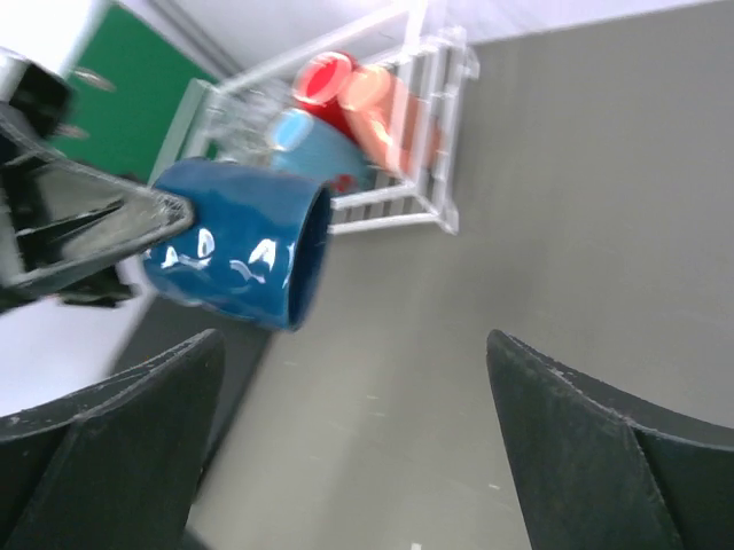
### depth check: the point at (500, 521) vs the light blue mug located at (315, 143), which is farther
the light blue mug located at (315, 143)

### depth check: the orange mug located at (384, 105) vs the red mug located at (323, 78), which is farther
the red mug

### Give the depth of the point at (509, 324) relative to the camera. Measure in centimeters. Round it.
approximately 42 cm

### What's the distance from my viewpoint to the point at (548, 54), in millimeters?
approximately 522 mm

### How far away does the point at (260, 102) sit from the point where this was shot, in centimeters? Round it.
approximately 58 cm

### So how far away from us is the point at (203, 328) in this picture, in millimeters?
approximately 663 mm

